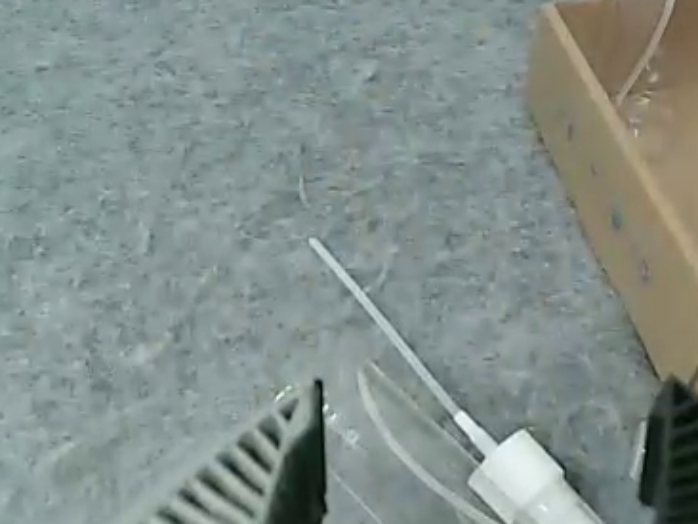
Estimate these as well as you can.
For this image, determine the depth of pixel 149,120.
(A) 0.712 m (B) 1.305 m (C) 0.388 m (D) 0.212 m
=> C
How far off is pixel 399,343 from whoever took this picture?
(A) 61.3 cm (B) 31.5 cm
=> B
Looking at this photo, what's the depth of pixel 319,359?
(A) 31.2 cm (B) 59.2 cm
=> A
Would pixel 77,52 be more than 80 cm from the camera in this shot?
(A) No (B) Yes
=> A
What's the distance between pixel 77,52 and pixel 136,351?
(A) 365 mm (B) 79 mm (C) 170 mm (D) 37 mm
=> C
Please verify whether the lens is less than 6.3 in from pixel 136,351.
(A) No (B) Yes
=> A
